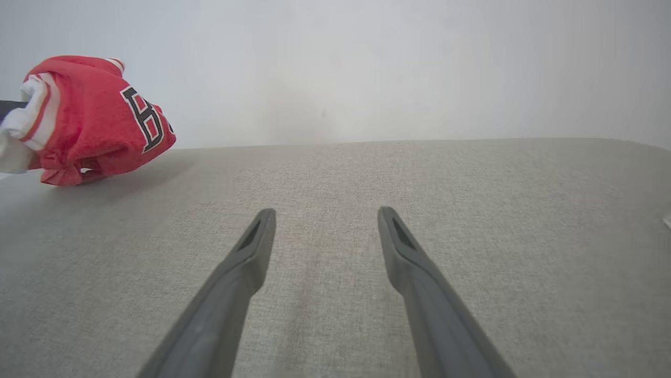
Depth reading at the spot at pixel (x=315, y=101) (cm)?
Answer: 49.9
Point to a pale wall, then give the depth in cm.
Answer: (x=367, y=63), 44.8 cm
